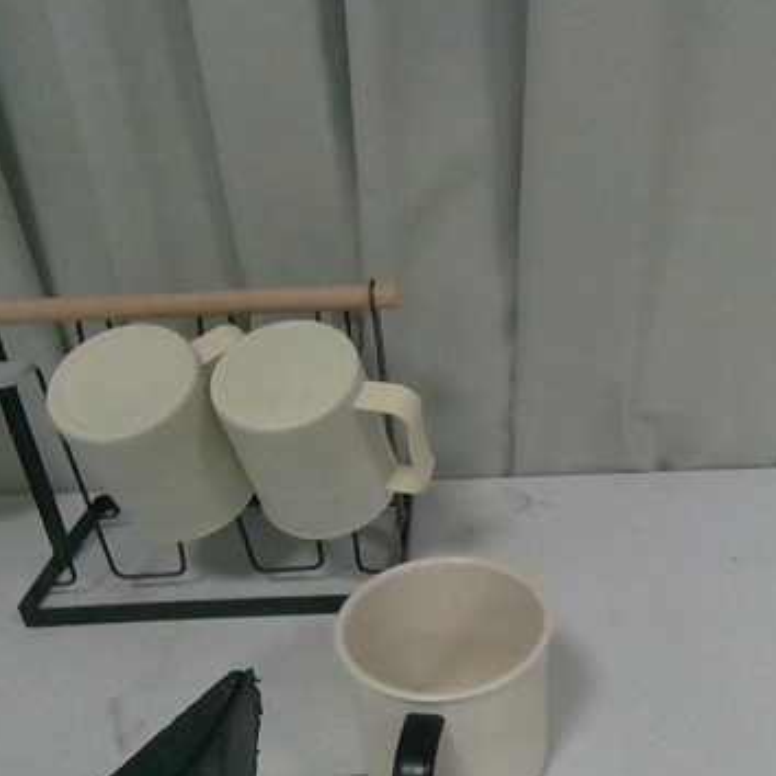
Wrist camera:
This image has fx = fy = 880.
Determine whether the cup at column 443, row 634 is positioned to the right of the gripper in the frame. Reply YES or NO. NO.
Project the fingertip-to-cup at column 443, row 634 vector onto the approach axis: how long is it in centimeters? The cup at column 443, row 634 is 26.6 cm ahead.
For the small white mug at column 297, row 402, what's the left/right correction for the gripper in centimeters? Looks like 11.1 cm to the left.
Along the approach axis only, how far from the fingertips to the small white mug at column 297, row 402 in centimeters? Roughly 30.4 cm.
